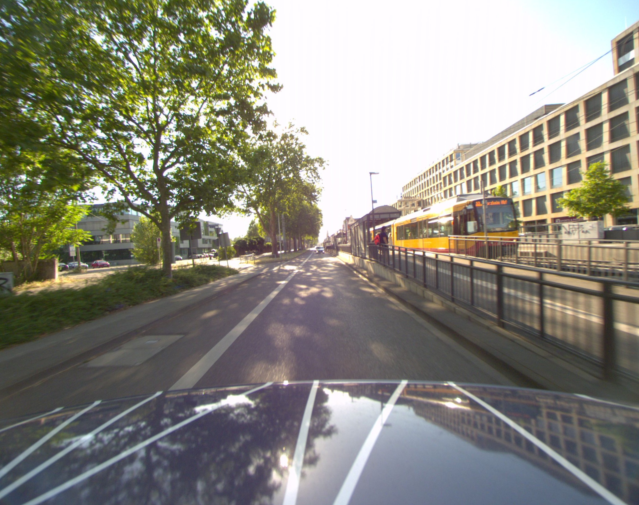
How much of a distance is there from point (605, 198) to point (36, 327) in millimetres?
40280

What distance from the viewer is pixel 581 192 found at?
2782cm

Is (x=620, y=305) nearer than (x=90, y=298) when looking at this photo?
Yes

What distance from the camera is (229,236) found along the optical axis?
1805cm

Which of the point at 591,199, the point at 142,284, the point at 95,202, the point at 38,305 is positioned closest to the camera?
the point at 38,305

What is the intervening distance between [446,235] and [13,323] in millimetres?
17191

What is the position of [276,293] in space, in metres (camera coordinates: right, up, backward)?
(-1.57, -1.49, -9.46)

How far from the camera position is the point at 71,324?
5752mm

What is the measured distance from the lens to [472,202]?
12.9m

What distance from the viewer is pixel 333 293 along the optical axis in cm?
925

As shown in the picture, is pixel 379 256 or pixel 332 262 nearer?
pixel 379 256

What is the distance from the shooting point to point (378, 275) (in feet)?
37.5

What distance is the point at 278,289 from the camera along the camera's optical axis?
10489mm

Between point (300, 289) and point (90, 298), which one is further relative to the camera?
point (300, 289)

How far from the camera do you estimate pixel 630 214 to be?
3061 centimetres

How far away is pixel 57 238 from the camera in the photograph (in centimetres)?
1847

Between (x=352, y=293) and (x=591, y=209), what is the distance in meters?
33.1

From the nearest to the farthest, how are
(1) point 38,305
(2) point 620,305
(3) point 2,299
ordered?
(2) point 620,305 → (1) point 38,305 → (3) point 2,299

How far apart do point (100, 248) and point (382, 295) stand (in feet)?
279

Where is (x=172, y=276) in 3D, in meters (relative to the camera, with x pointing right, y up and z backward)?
(-6.24, -1.01, -10.99)

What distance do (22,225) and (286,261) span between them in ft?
66.0

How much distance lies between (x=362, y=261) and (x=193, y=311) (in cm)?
1063

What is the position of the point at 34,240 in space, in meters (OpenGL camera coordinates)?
(-19.72, 0.86, -17.82)
